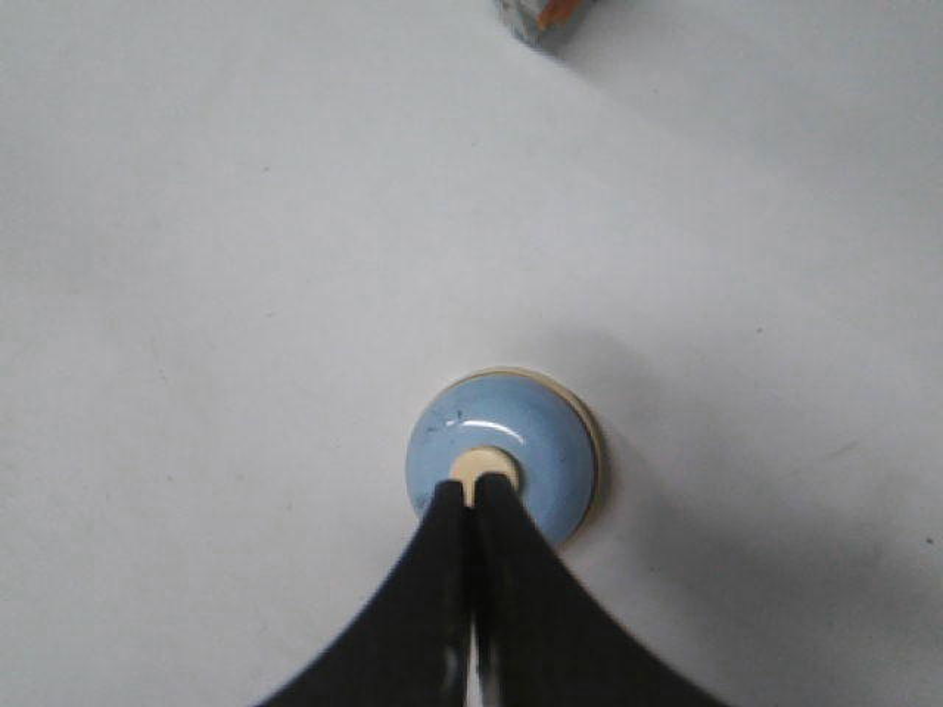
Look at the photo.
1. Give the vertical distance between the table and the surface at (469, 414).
1.4 in
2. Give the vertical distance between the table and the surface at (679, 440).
0.0 in
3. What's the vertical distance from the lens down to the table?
9.6 in
